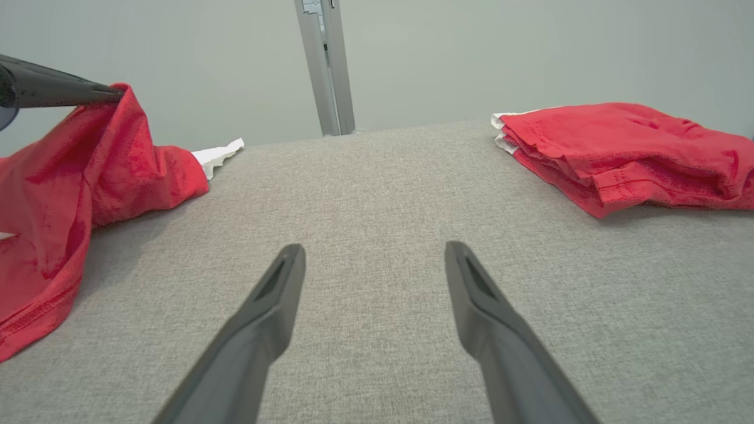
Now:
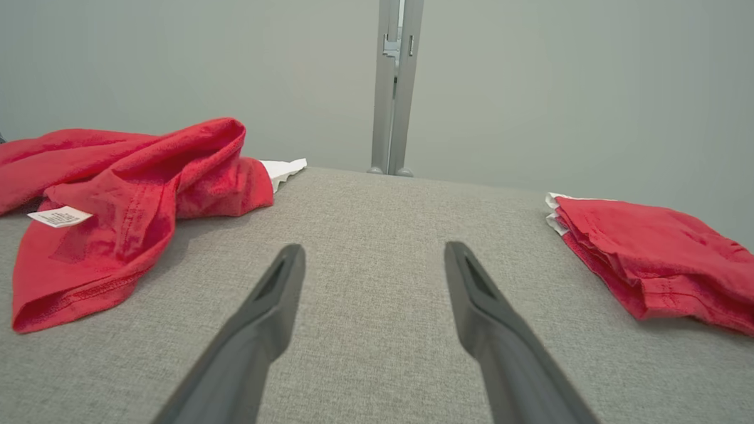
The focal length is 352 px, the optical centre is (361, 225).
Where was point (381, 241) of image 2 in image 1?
[328, 201]
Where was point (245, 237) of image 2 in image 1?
[183, 230]
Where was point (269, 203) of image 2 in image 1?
[204, 189]
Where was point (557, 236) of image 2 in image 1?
[508, 155]
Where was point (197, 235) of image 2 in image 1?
[131, 240]
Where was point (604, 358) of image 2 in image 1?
[568, 264]
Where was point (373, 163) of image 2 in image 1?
[323, 130]
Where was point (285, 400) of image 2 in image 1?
hidden
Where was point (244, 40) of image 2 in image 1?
[156, 29]
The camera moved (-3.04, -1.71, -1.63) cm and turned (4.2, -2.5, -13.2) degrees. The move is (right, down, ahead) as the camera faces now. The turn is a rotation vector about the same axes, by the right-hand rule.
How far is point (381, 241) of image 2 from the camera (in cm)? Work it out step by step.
In image 1: (328, 201)
Lens distortion: small
Without the rotation = (328, 201) rotated by (-4.2, 2.5, 13.2) degrees = (347, 222)
Shift in x = 347 - 381 = -34 px
Pixels from centre = 347 - 361 = -14 px
Depth = (focal length * move right - pixels from centre * move ahead) / shift = (352 * (-3.04) - (-14) * (-1.63)) / (-34) = (-1070.08 - 22.82) / (-34) = -1092.9 / (-34) = 32.1 cm
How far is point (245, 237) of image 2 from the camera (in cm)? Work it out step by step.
In image 1: (183, 230)
Lens distortion: small
Without the rotation = (183, 230) rotated by (-4.2, 2.5, 13.2) degrees = (202, 217)
Shift in x = 202 - 245 = -43 px
Pixels from centre = 202 - 361 = -159 px
Depth = (focal length * move right - pixels from centre * move ahead) / shift = (352 * (-3.04) - (-159) * (-1.63)) / (-43) = (-1070.08 - 259.17) / (-43) = -1329.25 / (-43) = 30.9 cm
